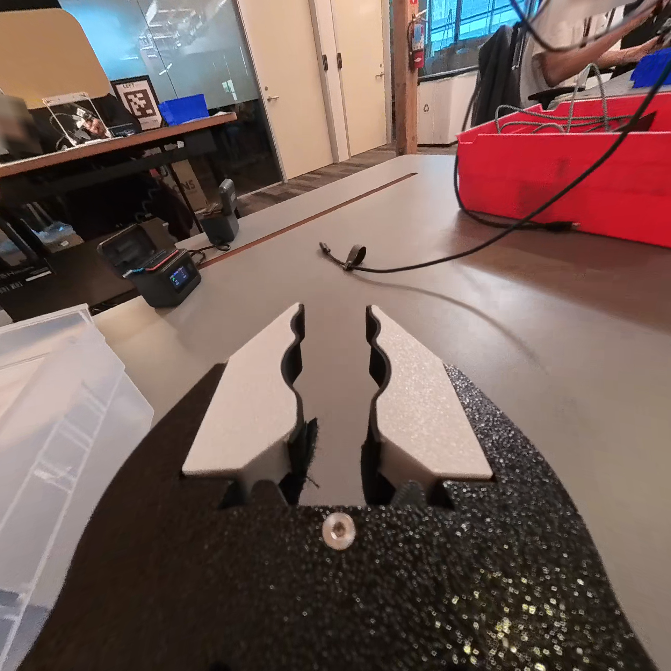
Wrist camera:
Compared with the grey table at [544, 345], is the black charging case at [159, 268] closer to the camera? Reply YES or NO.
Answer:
NO
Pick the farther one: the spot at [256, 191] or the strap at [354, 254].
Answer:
The spot at [256, 191]
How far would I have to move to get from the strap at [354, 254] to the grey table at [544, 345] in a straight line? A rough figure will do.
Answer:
0.23 metres
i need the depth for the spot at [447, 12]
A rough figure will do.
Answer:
3.96 metres
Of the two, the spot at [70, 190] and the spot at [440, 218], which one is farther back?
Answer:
The spot at [70, 190]
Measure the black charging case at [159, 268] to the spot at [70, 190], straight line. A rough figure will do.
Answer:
1.38 metres
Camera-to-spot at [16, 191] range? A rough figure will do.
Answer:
1.12 metres
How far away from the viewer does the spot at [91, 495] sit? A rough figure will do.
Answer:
0.15 metres
